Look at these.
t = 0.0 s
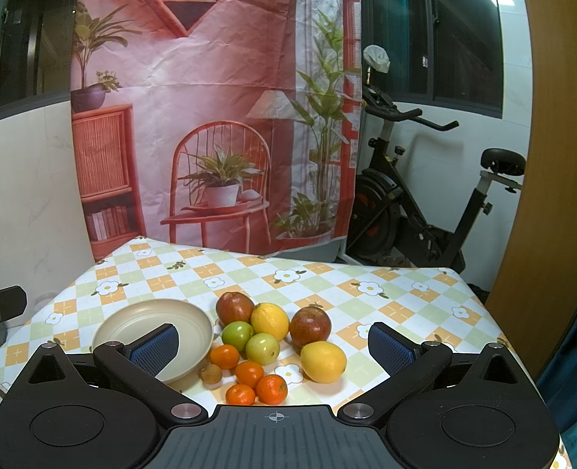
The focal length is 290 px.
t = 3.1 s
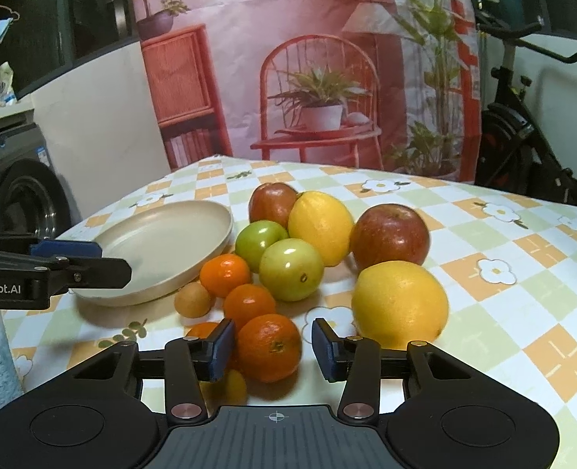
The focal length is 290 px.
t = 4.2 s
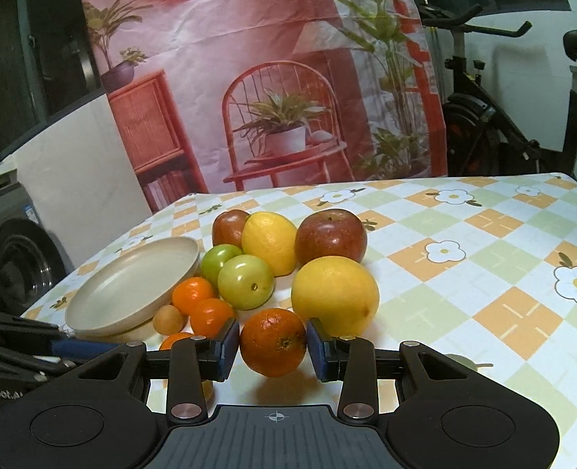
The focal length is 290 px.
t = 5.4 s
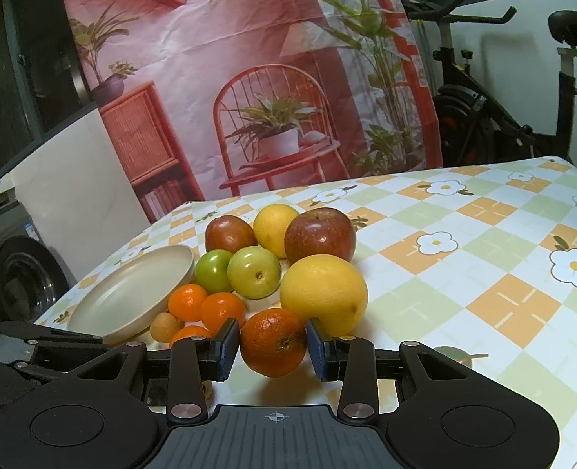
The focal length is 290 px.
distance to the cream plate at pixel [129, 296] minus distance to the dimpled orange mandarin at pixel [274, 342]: 8.5 in
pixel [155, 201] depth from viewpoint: 36.3 in
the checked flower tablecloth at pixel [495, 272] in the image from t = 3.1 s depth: 8.5 in
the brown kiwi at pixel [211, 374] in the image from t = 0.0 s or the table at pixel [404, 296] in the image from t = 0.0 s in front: the brown kiwi
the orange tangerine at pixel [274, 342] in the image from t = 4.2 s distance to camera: 5.2 in
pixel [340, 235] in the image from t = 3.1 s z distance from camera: 9.1 in
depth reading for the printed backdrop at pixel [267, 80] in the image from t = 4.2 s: 35.0 in
